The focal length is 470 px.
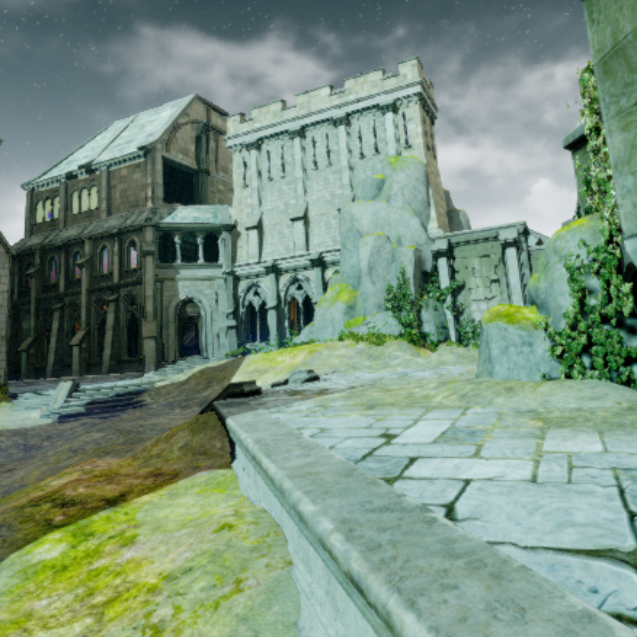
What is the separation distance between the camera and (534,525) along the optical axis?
112 inches

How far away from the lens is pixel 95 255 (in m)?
32.1

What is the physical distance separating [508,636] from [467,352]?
17236 millimetres

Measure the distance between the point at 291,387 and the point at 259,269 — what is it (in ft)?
58.4

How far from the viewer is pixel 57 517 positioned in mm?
7305

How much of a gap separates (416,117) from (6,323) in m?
25.8

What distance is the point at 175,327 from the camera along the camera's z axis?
2988 cm

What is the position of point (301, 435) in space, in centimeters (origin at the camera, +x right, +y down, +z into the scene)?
(-17, 144, 616)

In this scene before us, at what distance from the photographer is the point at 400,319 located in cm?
2306

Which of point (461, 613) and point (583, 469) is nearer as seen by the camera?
point (461, 613)

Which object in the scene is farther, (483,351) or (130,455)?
(130,455)

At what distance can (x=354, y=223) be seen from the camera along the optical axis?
2492cm

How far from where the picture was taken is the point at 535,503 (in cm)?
313

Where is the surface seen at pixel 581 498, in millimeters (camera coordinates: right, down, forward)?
(1786, 1199, 3147)

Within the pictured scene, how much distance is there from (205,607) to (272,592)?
1.76 feet

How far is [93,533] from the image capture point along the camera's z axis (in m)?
6.44

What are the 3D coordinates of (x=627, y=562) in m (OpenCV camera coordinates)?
(1.53, 1.18, 2.30)

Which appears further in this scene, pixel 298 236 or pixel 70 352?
pixel 70 352

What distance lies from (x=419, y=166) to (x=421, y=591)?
24.9m

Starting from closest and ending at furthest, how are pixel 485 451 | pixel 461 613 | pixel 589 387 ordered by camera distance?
pixel 461 613
pixel 485 451
pixel 589 387

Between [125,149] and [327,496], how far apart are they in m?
35.2

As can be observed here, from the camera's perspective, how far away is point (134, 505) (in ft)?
24.0

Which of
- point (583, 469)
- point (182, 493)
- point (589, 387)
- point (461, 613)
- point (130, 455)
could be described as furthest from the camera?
point (130, 455)
